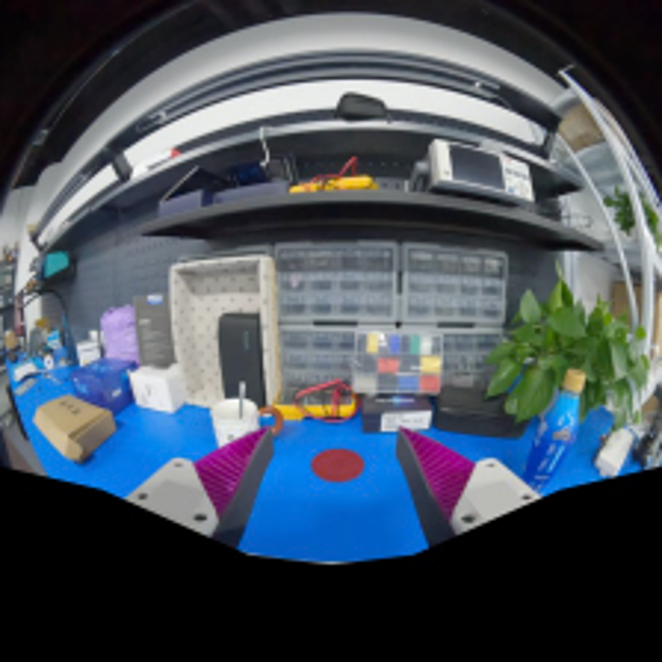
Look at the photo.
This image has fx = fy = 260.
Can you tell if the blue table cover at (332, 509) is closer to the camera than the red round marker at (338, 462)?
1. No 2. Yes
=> 2
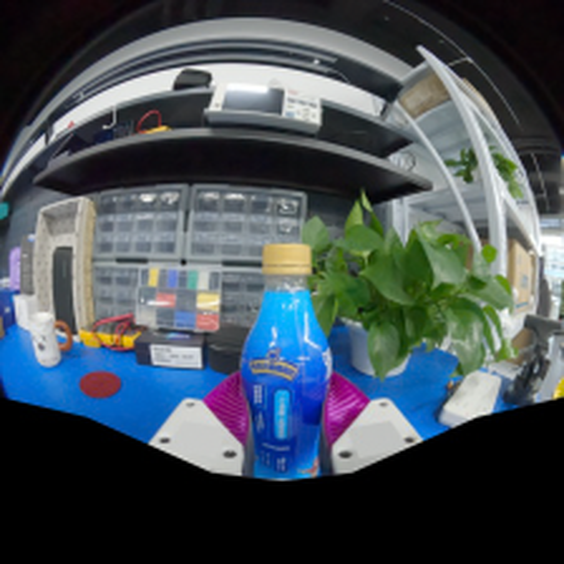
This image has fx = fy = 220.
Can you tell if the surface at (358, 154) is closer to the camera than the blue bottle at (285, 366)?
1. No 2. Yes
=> 1
